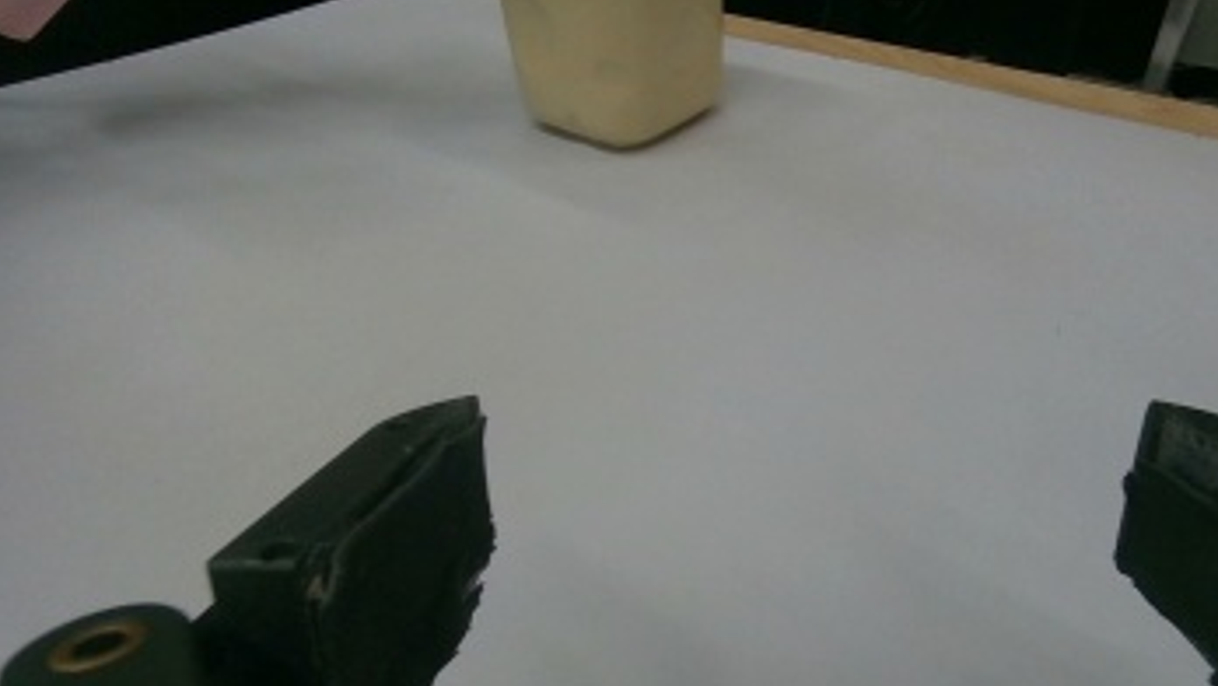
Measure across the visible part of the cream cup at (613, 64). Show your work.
Physical size ≈ 9.8 cm
Opposite edges: (516, 64), (722, 64)
Size in the image = 722 − 516 = 206 px
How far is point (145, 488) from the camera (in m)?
0.211
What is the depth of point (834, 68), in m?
0.435
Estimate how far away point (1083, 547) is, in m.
0.184
